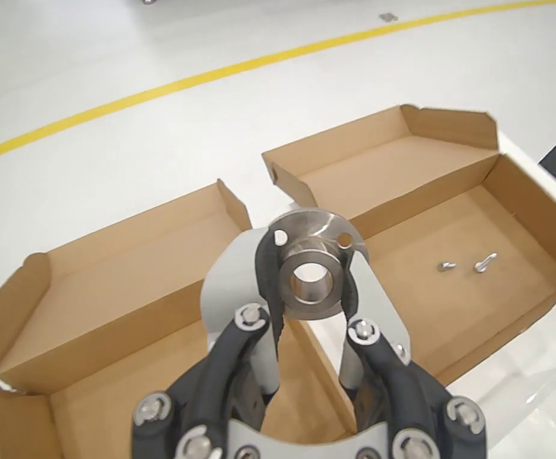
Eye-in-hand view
[request] Looking at this photo, what's the depth of the silver metal flanged bushing at (318,227), in inches?
[reply] roughly 5.2 inches
[request] From the camera, how far is the spot at pixel (31,159), in inches?
[reply] roughly 62.7 inches
[request] How far is the silver metal flanged bushing at (318,227) located from the spot at pixel (187,409), in inches?
[reply] roughly 3.5 inches
[request] Can you measure the spot at pixel (469,293) to the spot at pixel (387,343), in inches?
[reply] roughly 14.6 inches
